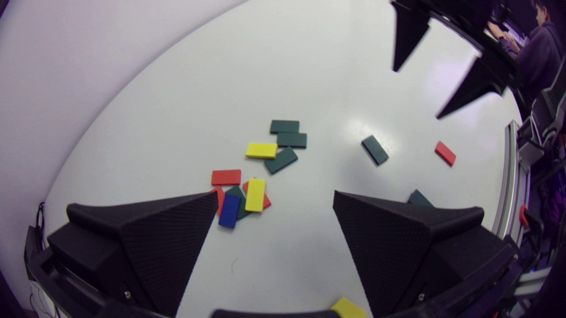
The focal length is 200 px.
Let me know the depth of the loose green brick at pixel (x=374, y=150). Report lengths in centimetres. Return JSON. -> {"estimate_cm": 25.5}
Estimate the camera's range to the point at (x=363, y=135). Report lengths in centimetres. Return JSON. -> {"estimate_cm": 27.3}
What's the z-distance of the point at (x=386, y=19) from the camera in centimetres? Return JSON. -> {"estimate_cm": 43.6}
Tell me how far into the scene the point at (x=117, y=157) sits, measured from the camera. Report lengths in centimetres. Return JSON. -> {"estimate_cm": 33.0}
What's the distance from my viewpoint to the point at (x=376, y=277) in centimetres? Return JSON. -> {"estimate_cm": 6.2}
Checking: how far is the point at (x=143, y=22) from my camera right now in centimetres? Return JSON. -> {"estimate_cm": 41.3}
